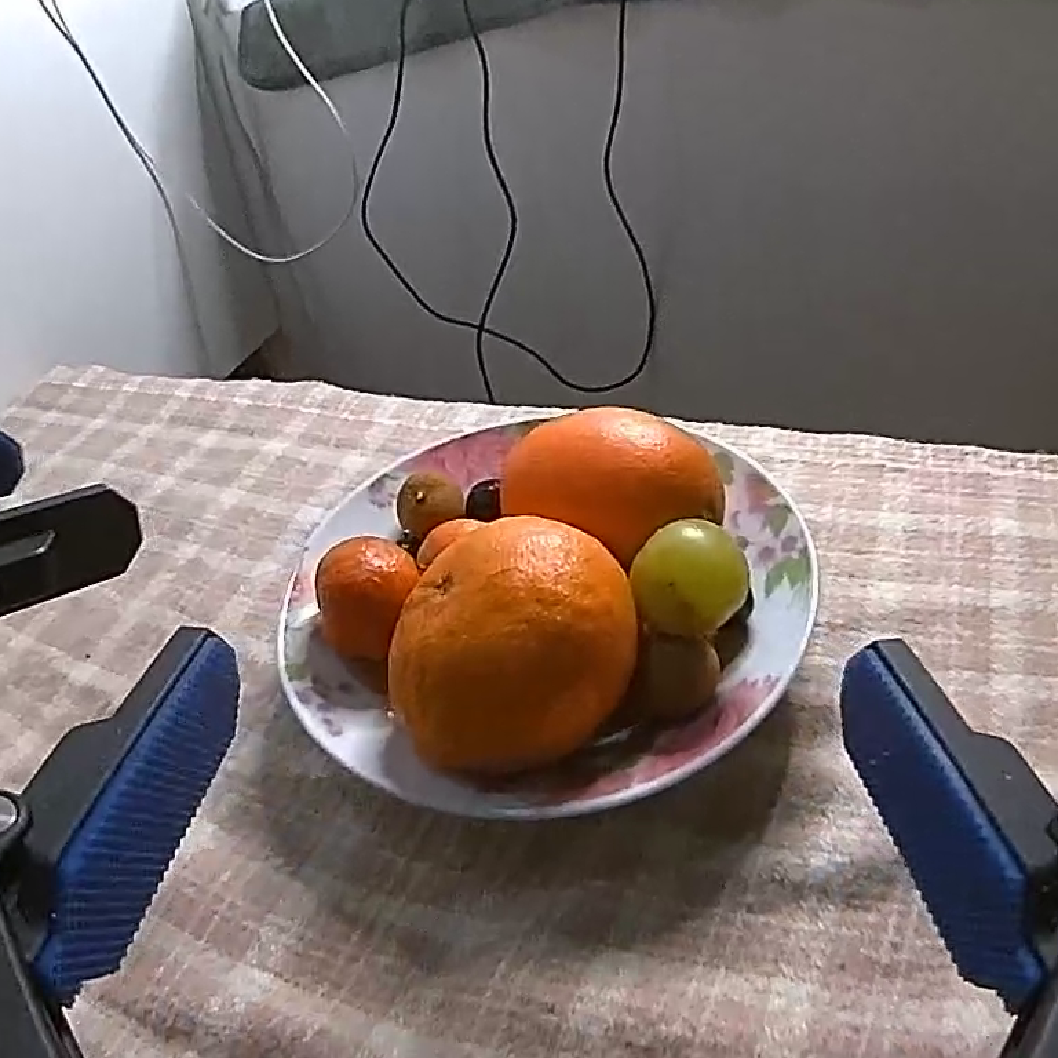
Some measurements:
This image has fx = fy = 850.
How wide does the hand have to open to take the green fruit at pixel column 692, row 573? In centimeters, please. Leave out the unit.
3.4
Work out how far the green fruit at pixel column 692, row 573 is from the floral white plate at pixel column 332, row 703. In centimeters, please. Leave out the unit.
11.7
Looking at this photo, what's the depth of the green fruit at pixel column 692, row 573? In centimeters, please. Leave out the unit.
22.5
